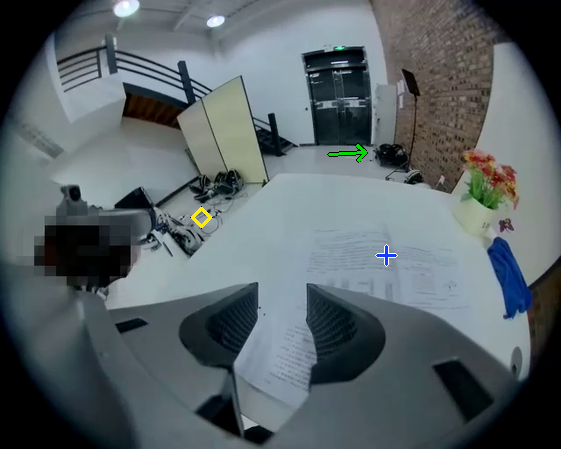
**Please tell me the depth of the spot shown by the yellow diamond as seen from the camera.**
around 1.9 m

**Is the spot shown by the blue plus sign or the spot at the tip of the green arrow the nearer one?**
the spot shown by the blue plus sign

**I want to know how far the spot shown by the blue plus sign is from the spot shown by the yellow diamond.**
around 2.3 m

